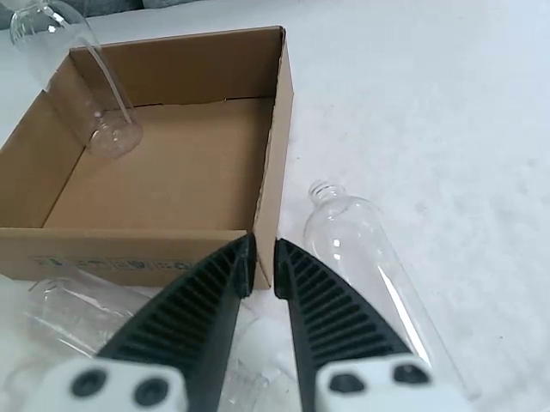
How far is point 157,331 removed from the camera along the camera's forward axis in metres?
0.093

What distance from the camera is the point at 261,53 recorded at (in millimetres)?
285

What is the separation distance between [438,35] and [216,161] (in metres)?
0.242

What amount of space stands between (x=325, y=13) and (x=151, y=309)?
0.396 metres

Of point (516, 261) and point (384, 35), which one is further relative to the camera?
point (384, 35)

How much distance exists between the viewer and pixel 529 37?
1.127 ft

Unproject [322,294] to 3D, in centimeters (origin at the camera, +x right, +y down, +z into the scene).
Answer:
(1.1, 2.5, 10.8)

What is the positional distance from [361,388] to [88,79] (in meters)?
0.282

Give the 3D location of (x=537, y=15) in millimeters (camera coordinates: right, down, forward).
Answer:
(240, -180, 363)

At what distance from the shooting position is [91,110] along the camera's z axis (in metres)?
0.290

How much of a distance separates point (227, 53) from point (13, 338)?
22.8 cm

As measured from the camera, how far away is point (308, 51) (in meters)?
0.374

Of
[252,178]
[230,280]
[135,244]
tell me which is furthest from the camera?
[252,178]

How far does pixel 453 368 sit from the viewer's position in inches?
7.16

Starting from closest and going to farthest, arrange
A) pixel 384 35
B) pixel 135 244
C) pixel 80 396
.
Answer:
pixel 80 396, pixel 135 244, pixel 384 35

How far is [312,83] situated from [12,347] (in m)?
0.287

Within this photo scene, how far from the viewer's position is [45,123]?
27.5 cm

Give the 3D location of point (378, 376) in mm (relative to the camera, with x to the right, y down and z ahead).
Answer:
(19, 33, 76)

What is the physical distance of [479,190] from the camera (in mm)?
248

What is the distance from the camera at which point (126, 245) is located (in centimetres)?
18.1

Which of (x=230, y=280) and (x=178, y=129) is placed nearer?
(x=230, y=280)

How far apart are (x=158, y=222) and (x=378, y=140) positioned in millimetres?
168
